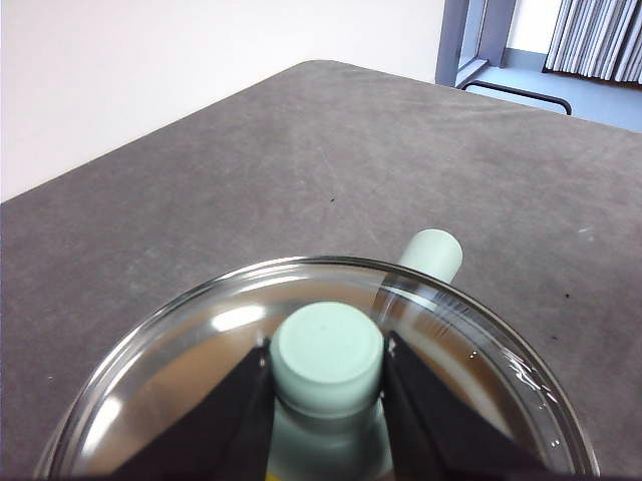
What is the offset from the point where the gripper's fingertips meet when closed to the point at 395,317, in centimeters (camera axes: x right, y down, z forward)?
(2.6, 0.1, 5.8)

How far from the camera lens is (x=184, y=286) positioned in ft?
1.302

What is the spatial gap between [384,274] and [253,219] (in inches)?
11.85

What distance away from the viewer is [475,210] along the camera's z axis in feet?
1.581

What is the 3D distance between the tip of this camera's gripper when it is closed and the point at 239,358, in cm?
6.3

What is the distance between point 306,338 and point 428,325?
0.254 ft

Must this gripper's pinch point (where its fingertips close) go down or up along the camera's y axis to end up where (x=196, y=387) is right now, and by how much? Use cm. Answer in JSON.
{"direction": "down", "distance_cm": 2.4}

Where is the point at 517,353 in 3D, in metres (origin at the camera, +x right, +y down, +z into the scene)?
(0.067, 0.040, 0.164)

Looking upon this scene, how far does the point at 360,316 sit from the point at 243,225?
14.02 inches

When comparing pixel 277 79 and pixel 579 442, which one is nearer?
pixel 579 442

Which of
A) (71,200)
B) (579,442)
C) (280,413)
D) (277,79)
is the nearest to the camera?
(280,413)

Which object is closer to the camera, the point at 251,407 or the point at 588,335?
the point at 251,407

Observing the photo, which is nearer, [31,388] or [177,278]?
[31,388]

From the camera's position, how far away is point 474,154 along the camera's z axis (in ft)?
1.878

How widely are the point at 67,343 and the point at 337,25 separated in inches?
29.87

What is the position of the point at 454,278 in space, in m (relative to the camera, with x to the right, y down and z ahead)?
(0.112, 0.033, 0.406)

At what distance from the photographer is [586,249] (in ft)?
1.429

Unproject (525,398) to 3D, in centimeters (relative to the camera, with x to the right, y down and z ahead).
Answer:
(6.7, 5.4, 15.6)

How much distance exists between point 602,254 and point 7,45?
1.976 feet

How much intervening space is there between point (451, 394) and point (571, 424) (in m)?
0.085

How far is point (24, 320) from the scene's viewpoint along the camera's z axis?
0.367 meters

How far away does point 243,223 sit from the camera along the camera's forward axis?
465mm

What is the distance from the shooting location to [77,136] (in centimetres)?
53.7

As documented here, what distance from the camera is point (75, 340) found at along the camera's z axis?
35.2 cm

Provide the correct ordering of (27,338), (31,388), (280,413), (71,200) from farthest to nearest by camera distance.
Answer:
(71,200) > (27,338) > (31,388) > (280,413)

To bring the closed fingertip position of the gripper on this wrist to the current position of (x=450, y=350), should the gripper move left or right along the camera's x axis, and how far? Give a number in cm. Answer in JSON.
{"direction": "right", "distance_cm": 4.5}

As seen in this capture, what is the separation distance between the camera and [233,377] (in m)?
0.096
